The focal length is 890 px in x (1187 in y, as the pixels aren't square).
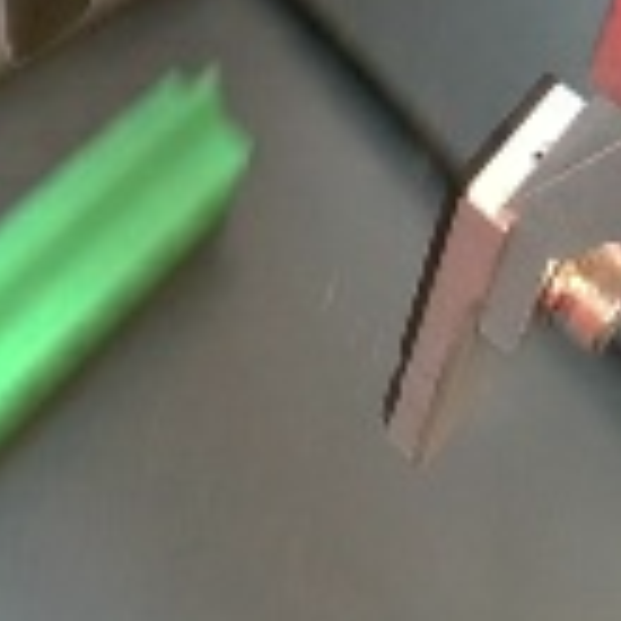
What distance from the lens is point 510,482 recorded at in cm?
25.2

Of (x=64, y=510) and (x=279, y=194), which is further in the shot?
(x=279, y=194)

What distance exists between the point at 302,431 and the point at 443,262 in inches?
5.10

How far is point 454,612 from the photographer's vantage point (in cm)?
23.1

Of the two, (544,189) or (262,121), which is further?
(262,121)

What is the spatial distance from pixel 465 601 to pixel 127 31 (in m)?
0.185

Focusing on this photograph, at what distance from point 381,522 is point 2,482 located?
0.100 metres

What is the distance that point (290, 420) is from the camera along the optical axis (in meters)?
0.248

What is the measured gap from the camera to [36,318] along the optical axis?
0.224m

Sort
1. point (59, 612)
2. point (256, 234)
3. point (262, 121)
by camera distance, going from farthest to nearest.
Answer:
point (262, 121)
point (256, 234)
point (59, 612)

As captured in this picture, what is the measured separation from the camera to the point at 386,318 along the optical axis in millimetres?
272

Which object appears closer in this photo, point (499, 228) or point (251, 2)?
point (499, 228)

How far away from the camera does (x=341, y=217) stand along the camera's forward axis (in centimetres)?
28.8

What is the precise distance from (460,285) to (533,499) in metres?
0.141

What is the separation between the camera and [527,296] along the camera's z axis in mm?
119

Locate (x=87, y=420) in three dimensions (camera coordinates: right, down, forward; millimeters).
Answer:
(-61, 23, 236)

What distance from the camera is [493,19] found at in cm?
29.4

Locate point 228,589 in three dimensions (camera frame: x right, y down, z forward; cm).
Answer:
(-2.1, 5.3, 22.1)

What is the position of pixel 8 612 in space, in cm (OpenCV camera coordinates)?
(-7.4, 5.6, 20.7)

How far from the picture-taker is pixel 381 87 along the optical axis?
0.311 meters

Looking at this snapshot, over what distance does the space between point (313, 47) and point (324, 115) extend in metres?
0.026

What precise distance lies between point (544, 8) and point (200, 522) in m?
0.160

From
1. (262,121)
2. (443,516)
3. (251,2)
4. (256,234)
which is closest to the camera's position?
(443,516)
